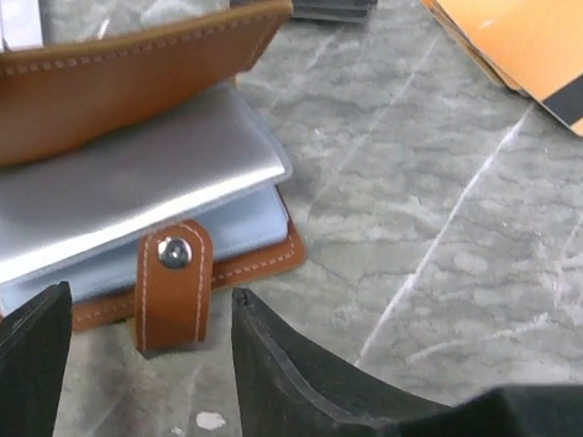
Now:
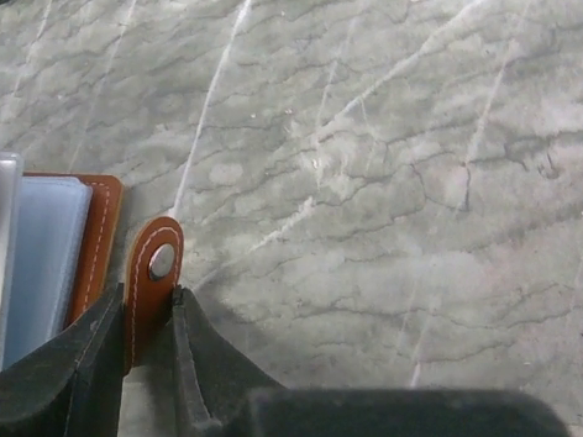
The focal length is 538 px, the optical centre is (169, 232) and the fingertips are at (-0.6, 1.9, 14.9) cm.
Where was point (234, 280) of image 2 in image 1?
[462, 359]
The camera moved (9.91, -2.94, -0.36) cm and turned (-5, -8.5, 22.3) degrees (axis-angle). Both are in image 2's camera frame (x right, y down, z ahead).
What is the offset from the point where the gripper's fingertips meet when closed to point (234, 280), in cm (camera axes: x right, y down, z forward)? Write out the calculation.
In image 1: (462, 359)
Lens distortion: small
Without the rotation = (462, 359) rotated by (5, 8.5, -22.3) degrees = (592, 174)
Disparity in x = 592 - 234 = 358 px
Pixels from centre = 592 - 169 = 423 px
Depth = (focal length · move right - pixels from centre · move ahead) / disparity = (538 · 9.91 - 423 · (-0.36)) / 358 = (5331.58 - (-152.28)) / 358 = 5483.86 / 358 = 15.3 cm
Right of the camera = (x - centre x) · depth / focal length = (234 - 169) · 15.3 / 538 = 1.8 cm
Down from the camera = (y - centre y) · depth / focal length = (280 - 232) · 15.3 / 538 = 1.4 cm
Offset = (right, down, depth) - fingertips = (1.8, 1.4, 15.3) - (-0.6, 1.9, 14.9) = (2.4, -0.5, 0.4) cm
Between the fingers? maybe
